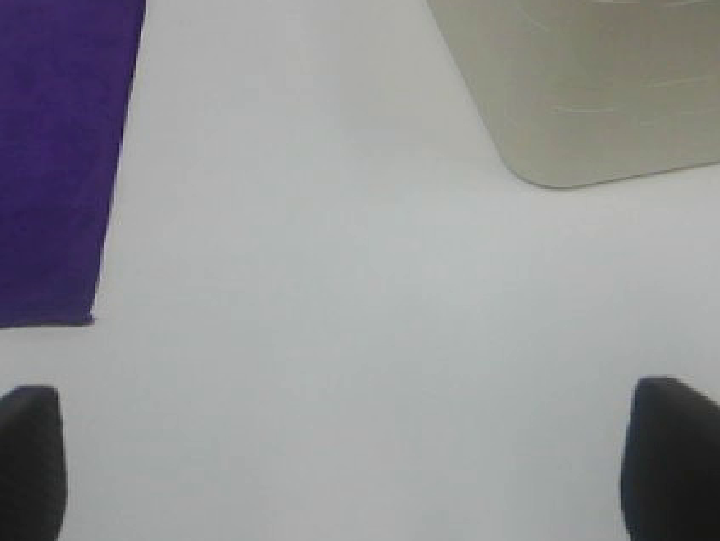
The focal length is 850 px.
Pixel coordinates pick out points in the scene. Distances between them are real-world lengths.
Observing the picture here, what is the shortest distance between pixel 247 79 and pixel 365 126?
81 mm

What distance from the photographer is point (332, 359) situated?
39.3 cm

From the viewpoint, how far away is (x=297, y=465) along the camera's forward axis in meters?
0.363

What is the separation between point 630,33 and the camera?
14.31 inches

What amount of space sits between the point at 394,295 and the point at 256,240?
77 millimetres

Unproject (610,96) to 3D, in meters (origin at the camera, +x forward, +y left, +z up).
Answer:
(0.395, -0.116, 0.081)

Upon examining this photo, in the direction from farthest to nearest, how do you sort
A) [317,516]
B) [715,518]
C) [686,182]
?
1. [686,182]
2. [317,516]
3. [715,518]

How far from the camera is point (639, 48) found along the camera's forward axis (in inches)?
14.66

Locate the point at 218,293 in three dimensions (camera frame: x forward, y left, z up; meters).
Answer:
(0.414, 0.069, -0.011)

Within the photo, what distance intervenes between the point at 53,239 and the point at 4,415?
346mm

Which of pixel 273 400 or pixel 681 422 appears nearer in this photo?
pixel 681 422

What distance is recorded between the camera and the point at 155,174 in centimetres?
46.0

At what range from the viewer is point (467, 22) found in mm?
471

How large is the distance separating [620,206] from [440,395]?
15.0 cm

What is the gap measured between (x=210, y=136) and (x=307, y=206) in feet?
0.252

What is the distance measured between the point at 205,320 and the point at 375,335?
0.081m

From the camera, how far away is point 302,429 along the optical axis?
372mm

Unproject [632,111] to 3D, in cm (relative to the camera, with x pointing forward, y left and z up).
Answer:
(40.8, -13.0, 7.6)

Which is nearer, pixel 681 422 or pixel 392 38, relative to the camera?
pixel 681 422

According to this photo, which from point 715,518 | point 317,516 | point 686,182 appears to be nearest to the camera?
point 715,518

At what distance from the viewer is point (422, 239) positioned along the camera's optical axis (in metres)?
0.435

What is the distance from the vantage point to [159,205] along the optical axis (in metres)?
0.447

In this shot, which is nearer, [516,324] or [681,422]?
[681,422]
